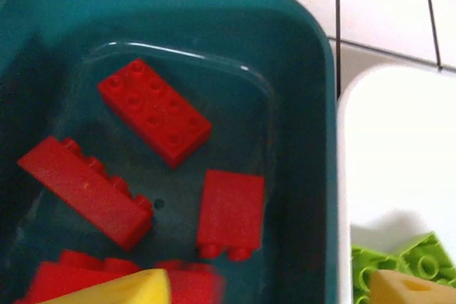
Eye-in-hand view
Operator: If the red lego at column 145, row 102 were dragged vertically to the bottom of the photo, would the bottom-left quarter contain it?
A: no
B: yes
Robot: B
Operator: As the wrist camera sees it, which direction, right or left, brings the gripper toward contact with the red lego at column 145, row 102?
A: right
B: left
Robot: B
